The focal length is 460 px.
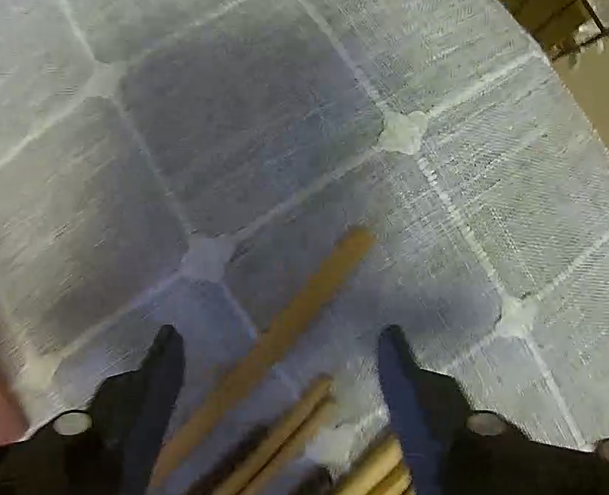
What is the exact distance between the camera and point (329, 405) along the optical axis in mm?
144

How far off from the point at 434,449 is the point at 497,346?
8.2 cm

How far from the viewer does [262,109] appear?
0.146 metres

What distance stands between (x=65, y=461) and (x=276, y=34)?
14.2 centimetres

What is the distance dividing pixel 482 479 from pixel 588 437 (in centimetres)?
12.4

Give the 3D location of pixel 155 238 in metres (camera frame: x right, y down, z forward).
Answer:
(-0.049, -0.003, 0.143)

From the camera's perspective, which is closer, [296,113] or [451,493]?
[451,493]

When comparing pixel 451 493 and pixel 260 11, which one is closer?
pixel 451 493

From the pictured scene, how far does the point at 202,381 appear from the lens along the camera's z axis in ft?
0.469

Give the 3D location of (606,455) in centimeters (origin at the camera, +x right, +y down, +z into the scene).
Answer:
(5.9, 4.1, 6.7)

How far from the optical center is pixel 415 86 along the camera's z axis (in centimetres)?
14.8

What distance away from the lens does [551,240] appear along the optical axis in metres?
0.149

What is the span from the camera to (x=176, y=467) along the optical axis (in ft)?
0.463

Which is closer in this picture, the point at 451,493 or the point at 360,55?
the point at 451,493

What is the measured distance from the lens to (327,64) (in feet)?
0.482

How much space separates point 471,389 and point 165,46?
161 millimetres

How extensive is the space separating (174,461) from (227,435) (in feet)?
0.071

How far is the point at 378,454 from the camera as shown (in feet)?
0.467

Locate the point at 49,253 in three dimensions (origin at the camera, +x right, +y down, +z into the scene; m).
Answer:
(-0.089, 0.003, 0.141)

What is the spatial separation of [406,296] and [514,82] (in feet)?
0.294

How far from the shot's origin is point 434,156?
0.485 feet
